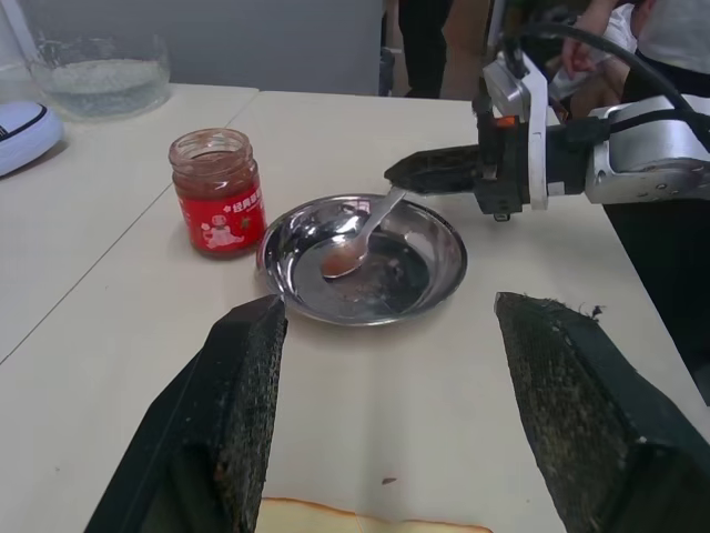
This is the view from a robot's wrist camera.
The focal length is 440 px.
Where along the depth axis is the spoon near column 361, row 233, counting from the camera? ~33.2 cm
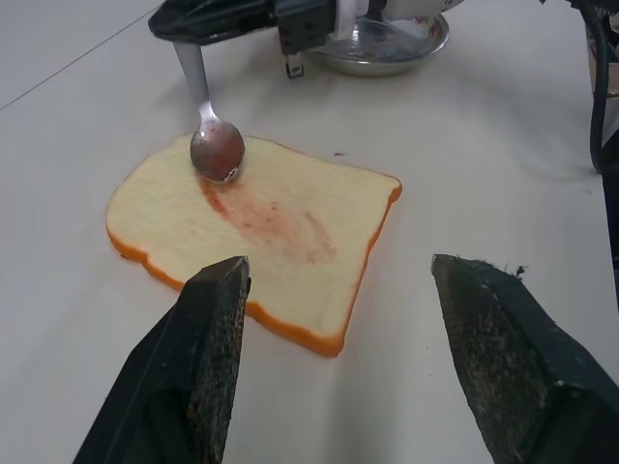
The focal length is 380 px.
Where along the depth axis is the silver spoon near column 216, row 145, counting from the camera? ~19.5 cm
